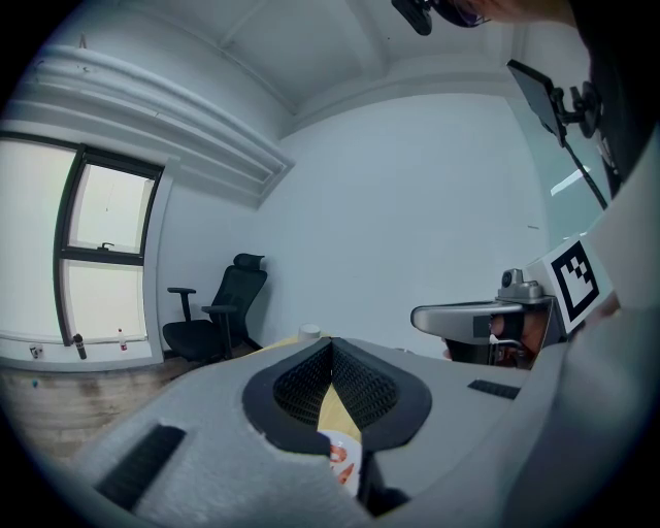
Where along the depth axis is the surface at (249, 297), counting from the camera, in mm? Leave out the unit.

1222

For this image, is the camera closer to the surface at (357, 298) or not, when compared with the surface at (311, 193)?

yes

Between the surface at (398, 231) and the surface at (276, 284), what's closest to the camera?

surface at (398, 231)

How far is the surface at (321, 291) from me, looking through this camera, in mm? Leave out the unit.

1175

